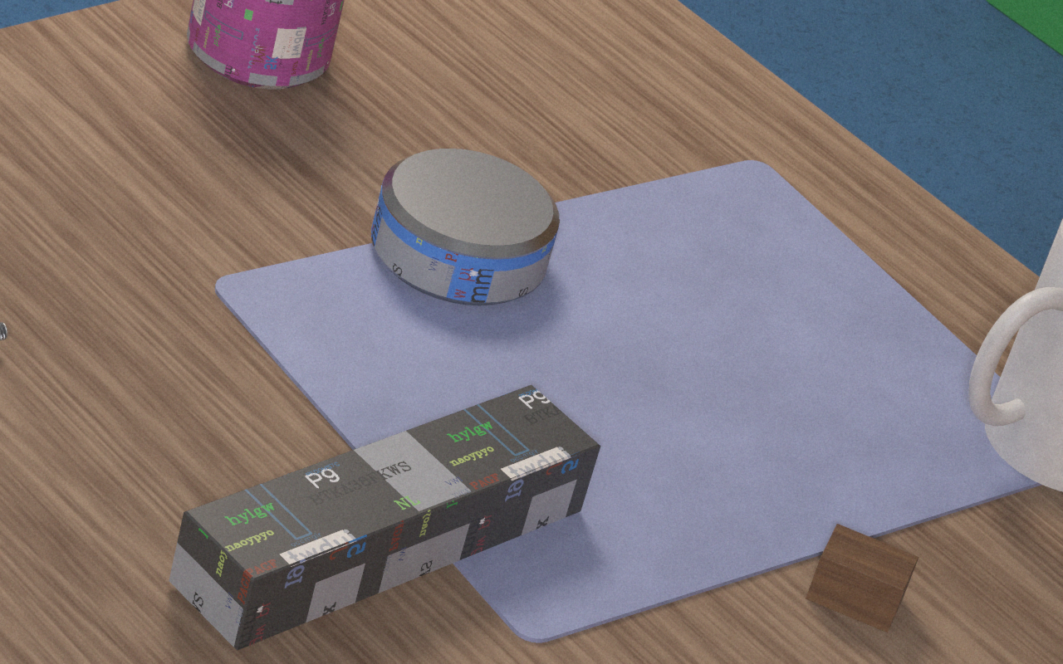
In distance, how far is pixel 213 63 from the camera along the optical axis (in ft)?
5.371

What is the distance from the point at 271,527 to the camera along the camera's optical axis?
4.318 ft

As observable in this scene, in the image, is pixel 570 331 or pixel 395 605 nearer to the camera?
pixel 395 605

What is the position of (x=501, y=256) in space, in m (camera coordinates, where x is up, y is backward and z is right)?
(0.035, -1.516, -0.014)

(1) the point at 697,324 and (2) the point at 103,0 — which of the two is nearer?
(1) the point at 697,324

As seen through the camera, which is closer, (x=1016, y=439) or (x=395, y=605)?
(x=395, y=605)

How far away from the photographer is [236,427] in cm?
142.7

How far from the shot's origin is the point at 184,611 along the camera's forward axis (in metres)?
1.326

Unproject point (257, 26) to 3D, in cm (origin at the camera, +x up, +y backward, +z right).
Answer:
(14.9, -161.7, -13.4)

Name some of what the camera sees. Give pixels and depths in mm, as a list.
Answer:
- can (464, 227): 1522 mm
- mug (1026, 378): 1510 mm

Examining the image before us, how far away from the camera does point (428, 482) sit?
1.361 meters

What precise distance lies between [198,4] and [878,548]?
0.459m

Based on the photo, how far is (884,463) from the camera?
1.509 m

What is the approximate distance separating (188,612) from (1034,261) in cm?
162.6

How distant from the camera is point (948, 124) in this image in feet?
9.811

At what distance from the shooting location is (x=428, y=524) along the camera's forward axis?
53.22 inches

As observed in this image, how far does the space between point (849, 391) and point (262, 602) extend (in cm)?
36.3

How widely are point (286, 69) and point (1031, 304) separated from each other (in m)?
0.399
